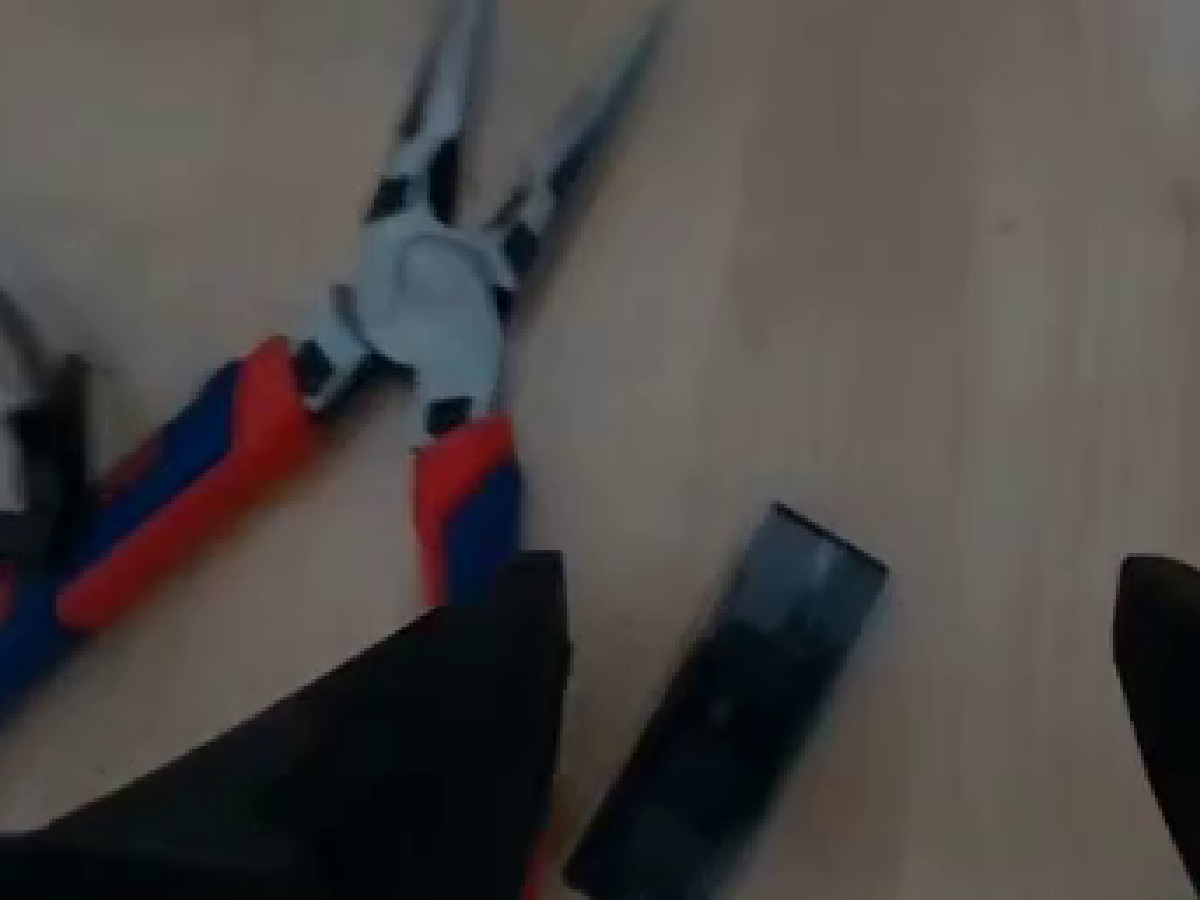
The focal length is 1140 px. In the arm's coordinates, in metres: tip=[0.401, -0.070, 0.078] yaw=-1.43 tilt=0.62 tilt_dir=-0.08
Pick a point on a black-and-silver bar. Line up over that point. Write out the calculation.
Black-and-silver bar: at (729, 719)
Going straight down, the gripper lands at: (728, 632)
Error right in the image ≈ 0.000 m
Error up in the image ≈ -0.012 m
Image right, in the arm's axes = (cos(yaw), sin(yaw)) = (cos(-1.43), sin(-1.43)) = (0.140, -0.990)
Image up, in the arm's axes = (-sin(yaw), cos(yaw)) = (0.990, 0.140)
Move = error right × image right + error up × image up = 0.000 × (0.140, -0.990) + (-0.012) × (0.990, 0.140) = (-0.012, -0.002) m
Goal = tip + move = (0.401, -0.070) + (-0.012, -0.002) = (0.389, -0.072) m
Length of the move = √((-0.012)² + (-0.002)²) = 0.012 m
Lined up before moving (within 0.02 m)? 0.012 < 0.02, so yes
